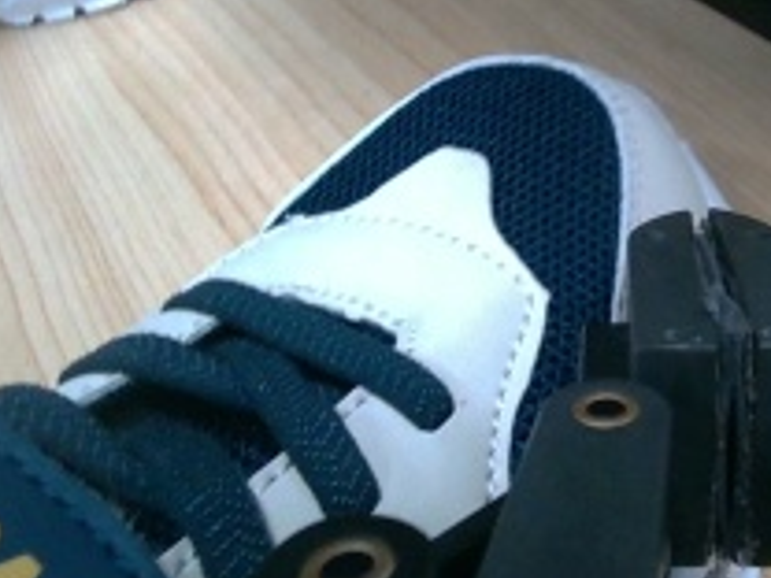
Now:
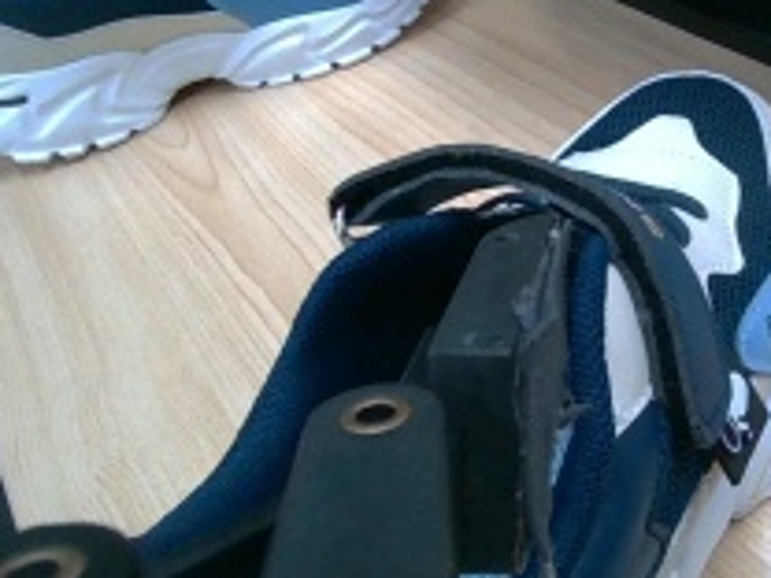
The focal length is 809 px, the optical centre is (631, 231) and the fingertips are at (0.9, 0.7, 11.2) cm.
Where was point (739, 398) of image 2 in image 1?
out of view
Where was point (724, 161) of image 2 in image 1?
[531, 255]
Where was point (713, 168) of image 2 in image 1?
[505, 274]
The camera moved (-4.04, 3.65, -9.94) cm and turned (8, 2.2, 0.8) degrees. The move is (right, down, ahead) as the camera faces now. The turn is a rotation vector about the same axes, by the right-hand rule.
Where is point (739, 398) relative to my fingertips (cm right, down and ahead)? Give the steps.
Match in image 1: out of view, so can't triangulate
Depth ≈ 14.8 cm
Right of the camera = (x − centre x) × depth ÷ focal length = (739 − 631) × 14.8 ÷ 809 = 2.0 cm
Down from the camera = (y − centre y) × depth ÷ focal length = (398 − 231) × 14.8 ÷ 809 = 3.1 cm
Offset = (right, down, depth) − fingertips = (2.0, 3.1, 14.8) − (0.9, 0.7, 11.2) = (1.1, 2.4, 3.6) cm
Is that point where the fingertips would close? no
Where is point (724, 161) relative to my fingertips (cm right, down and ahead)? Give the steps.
Match in image 1: (531, 255)
Lens distortion: small
With the camera's turn undone = (531, 255) rotated by (-8, -2.2, -0.8) degrees = (499, 371)
Shift in x = 499 − 724 = -225 px
Pixels from centre = 499 − 631 = -132 px
Depth = (focal length × move right − pixels from centre × move ahead) ÷ shift = (809 × (-4.04) − (-132) × (-9.94)) ÷ (-225) = (-3268.36 − 1312.08) ÷ (-225) = -4580.44 ÷ (-225) = 20.4 cm
Right of the camera = (x − centre x) × depth ÷ focal length = (724 − 631) × 20.4 ÷ 809 = 2.3 cm
Down from the camera = (y − centre y) × depth ÷ focal length = (161 − 231) × 20.4 ÷ 809 = -1.8 cm
Offset = (right, down, depth) − fingertips = (2.3, -1.8, 20.4) − (0.9, 0.7, 11.2) = (1.4, -2.5, 9.2) cm
Is that point where the fingertips would close? no
